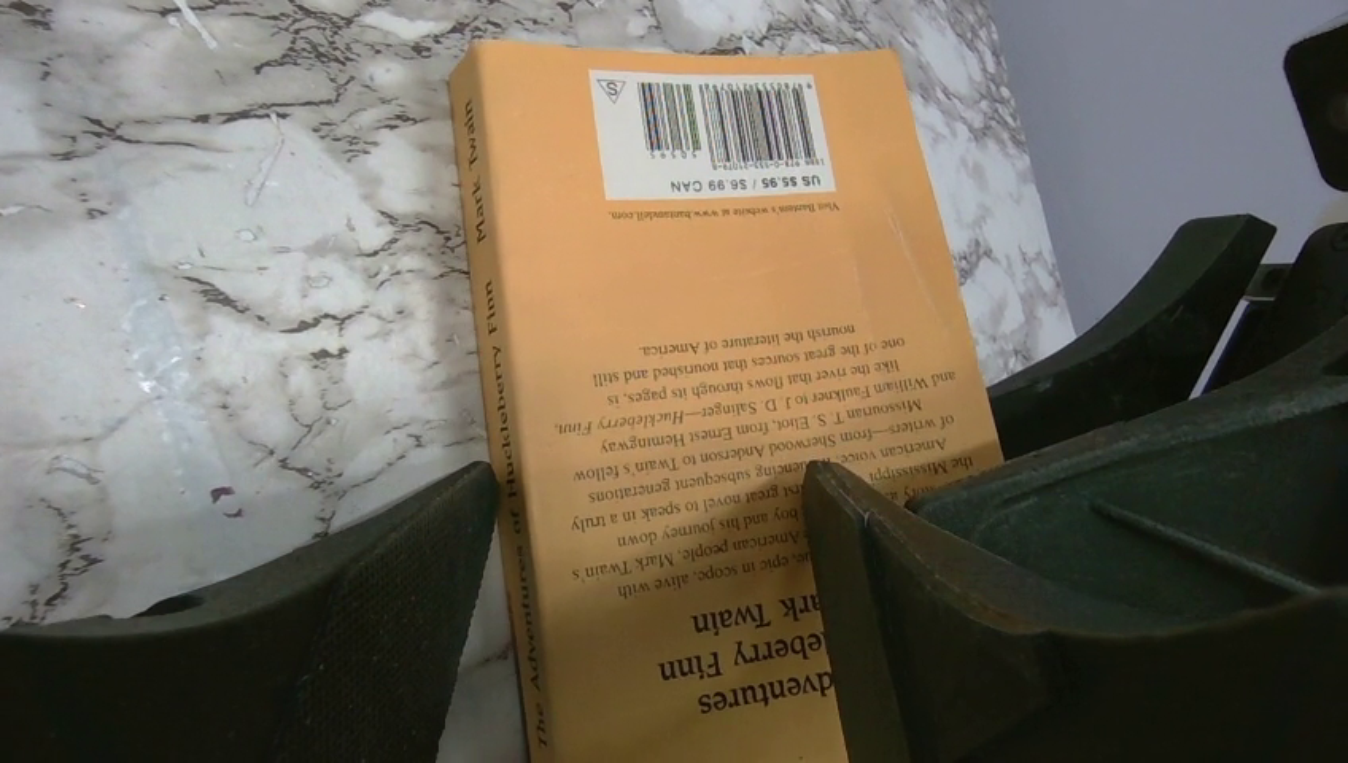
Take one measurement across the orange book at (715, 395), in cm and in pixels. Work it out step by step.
Actual size ~ 11.4 cm
Edges: (488, 422), (976, 366)
Apparent size = sqrt((976 - 488)**2 + (422 - 366)**2) = 491 px
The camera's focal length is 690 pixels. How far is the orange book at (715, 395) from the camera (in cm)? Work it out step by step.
Depth = focal length * actual size / apparent size = 690 * 11.4 / 491 = 16.0 cm
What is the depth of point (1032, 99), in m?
0.555
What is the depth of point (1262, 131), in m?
0.475
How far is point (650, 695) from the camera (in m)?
0.135
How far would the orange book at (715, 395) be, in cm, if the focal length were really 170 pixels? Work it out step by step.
Depth = focal length * actual size / apparent size = 170 * 11.4 / 491 = 3.9 cm
